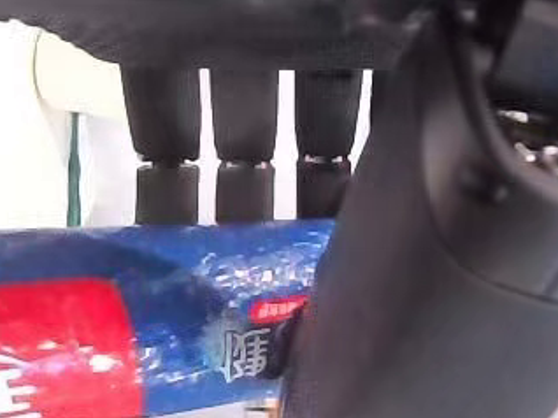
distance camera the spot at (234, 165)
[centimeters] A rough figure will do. 14
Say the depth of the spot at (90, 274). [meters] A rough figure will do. 0.10
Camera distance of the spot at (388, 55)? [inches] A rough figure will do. 3
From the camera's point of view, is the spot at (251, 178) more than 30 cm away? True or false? False
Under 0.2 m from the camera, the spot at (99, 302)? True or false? True
